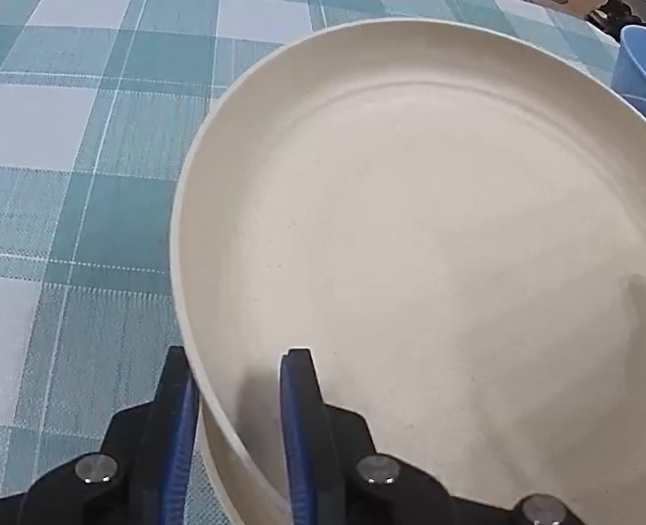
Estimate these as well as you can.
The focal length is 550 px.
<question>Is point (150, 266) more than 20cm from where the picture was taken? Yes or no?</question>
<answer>Yes.</answer>
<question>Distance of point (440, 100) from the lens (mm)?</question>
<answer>Approx. 226mm.</answer>
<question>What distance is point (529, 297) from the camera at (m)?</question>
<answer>Approx. 0.206m.</answer>
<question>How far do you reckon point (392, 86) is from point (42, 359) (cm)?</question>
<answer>Approx. 22.0cm.</answer>
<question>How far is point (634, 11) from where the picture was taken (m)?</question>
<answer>Approx. 2.337m.</answer>
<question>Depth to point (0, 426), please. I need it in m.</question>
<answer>Approx. 0.230m.</answer>
